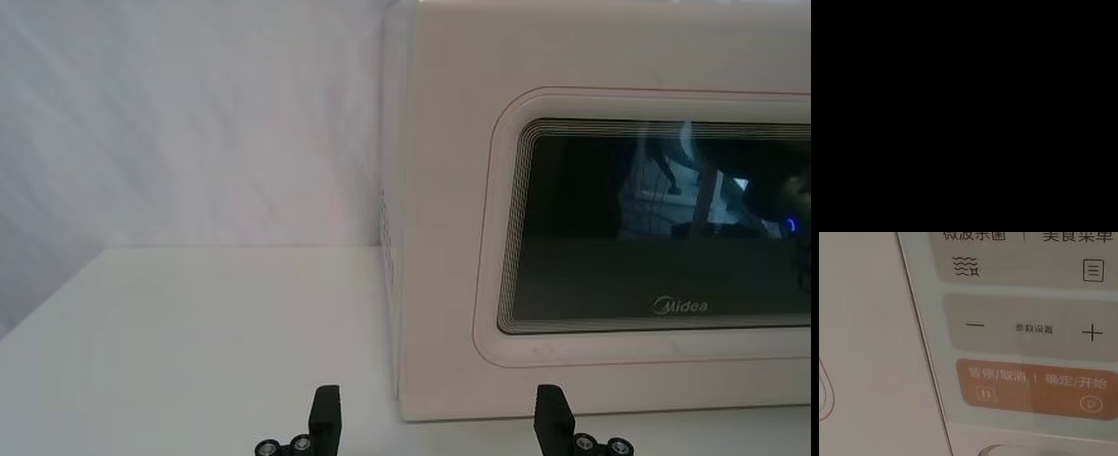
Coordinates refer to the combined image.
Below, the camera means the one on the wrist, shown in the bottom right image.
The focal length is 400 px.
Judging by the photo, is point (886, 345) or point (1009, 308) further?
point (886, 345)

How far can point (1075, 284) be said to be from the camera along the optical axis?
11.4 centimetres

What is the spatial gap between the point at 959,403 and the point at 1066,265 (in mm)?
72

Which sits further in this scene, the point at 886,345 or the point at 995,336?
the point at 886,345

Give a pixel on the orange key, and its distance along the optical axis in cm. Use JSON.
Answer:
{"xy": [1038, 390], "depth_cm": 14.1}

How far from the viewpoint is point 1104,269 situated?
10.8 cm

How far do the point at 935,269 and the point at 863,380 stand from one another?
0.07 metres

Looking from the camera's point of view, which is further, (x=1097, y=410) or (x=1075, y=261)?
(x=1097, y=410)

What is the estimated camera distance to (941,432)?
173mm

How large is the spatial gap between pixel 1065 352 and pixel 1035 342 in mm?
10

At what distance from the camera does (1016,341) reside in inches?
5.22

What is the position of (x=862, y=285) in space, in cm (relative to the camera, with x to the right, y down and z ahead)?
(-3.5, -2.0, 14.2)

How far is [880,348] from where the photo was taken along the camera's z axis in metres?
0.16

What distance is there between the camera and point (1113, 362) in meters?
0.12

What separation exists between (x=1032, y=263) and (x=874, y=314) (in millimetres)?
62

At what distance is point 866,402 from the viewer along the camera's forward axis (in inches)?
7.04

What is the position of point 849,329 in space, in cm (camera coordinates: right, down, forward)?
(-4.3, -0.5, 15.7)

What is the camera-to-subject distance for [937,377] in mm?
155
